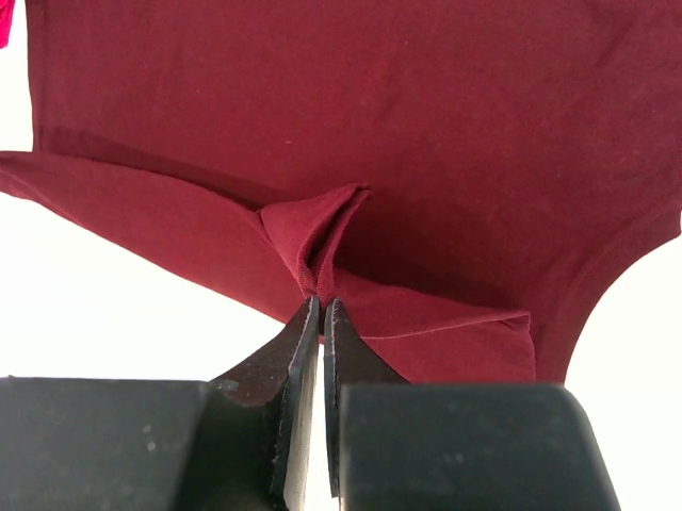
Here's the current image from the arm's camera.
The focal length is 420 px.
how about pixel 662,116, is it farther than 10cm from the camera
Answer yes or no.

Yes.

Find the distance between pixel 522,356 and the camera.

About 30.4cm.

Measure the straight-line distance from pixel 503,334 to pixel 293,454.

About 27.2cm.

